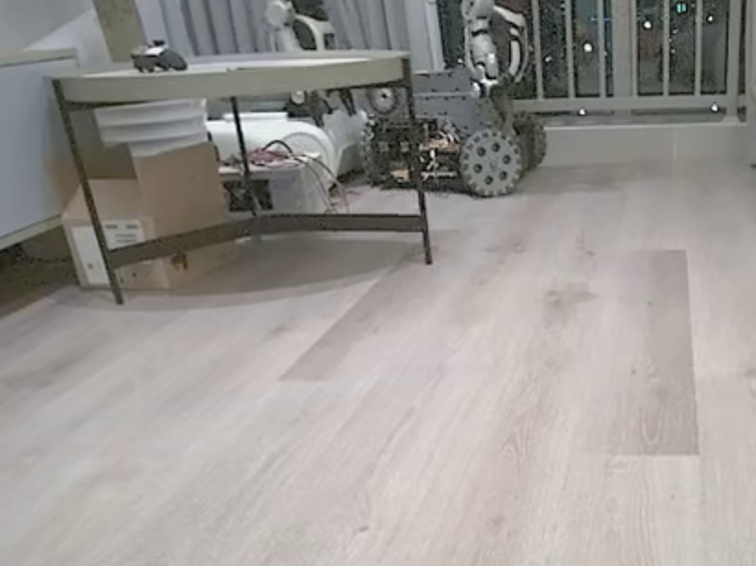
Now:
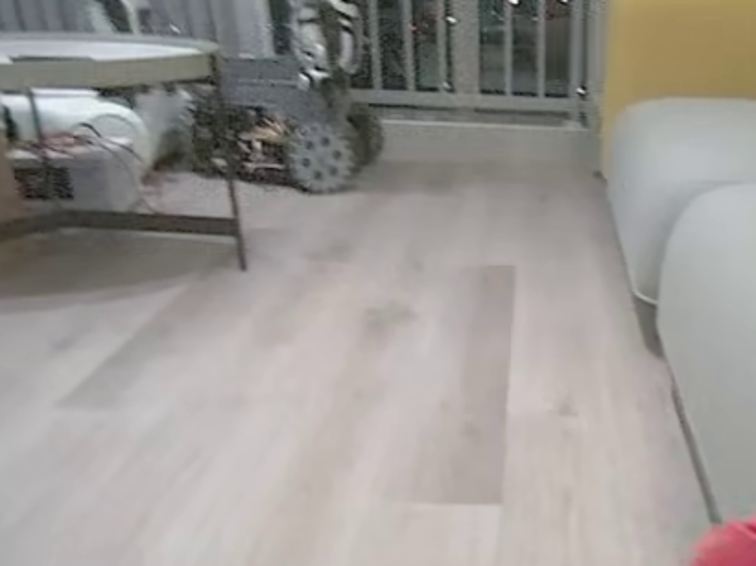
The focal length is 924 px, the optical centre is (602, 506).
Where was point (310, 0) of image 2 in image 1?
[482, 12]
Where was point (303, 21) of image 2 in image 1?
[475, 32]
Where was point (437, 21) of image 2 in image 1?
[597, 28]
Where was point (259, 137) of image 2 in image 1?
[434, 147]
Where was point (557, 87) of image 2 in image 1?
[714, 85]
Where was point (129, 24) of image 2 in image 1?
[317, 46]
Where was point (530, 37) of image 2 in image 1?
[686, 39]
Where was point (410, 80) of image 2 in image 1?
[570, 88]
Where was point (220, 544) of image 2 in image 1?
[438, 491]
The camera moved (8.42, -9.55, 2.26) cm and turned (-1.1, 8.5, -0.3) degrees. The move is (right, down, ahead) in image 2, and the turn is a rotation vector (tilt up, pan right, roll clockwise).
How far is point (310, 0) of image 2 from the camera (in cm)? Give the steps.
In image 1: (482, 12)
Lens distortion: small
Without the rotation = (482, 12) rotated by (1.1, -8.5, 0.3) degrees = (339, -28)
Disparity in x = 339 - 310 = 29 px
Pixels from centre = 339 - 602 = -263 px
Depth = (focal length · move right - pixels from centre · move ahead) / disparity = (924 · 8.42 - (-263) · 2.26) / 29 = (7780.08 - (-594.38)) / 29 = 8374.46 / 29 = 288.8 cm
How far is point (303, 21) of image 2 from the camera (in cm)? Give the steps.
In image 1: (475, 32)
Lens distortion: small
Without the rotation = (475, 32) rotated by (1.1, -8.5, 0.3) degrees = (332, -8)
Disparity in x = 332 - 303 = 29 px
Pixels from centre = 332 - 602 = -270 px
Depth = (focal length · move right - pixels from centre · move ahead) / disparity = (924 · 8.42 - (-270) · 2.26) / 29 = (7780.08 - (-610.2)) / 29 = 8390.28 / 29 = 289.3 cm
